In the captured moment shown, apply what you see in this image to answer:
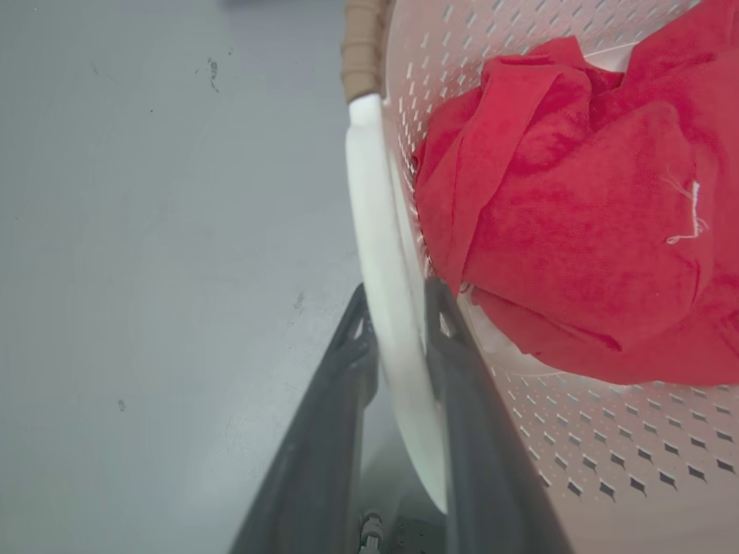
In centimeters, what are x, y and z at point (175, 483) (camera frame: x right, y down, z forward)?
(-22.7, 24.4, 47.0)

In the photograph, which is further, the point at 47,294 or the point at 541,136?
the point at 47,294

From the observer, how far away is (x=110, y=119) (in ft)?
1.534

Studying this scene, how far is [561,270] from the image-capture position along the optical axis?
0.608 feet

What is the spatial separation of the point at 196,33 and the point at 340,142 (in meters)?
0.216

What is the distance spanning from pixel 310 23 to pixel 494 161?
0.369 metres

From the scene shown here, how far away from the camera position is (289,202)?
443 mm

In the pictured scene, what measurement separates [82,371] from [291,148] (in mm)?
364

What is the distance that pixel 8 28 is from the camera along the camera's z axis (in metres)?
0.479

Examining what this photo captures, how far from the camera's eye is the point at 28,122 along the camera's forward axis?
18.94 inches

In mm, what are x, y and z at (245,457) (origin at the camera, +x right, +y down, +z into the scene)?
(-142, 209, 457)

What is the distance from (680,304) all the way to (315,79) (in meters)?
0.417

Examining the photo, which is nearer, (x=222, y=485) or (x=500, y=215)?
(x=500, y=215)

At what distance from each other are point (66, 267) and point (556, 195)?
0.545 metres

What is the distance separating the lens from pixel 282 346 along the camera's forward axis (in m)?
0.447

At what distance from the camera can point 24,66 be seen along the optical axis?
47.9 centimetres

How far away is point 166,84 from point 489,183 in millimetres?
443

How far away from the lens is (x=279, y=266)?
0.446 metres

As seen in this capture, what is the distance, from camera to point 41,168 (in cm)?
48.1

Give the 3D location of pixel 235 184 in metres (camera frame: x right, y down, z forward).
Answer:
(-0.153, -0.107, 0.451)

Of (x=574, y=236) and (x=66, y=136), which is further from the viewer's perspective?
(x=66, y=136)
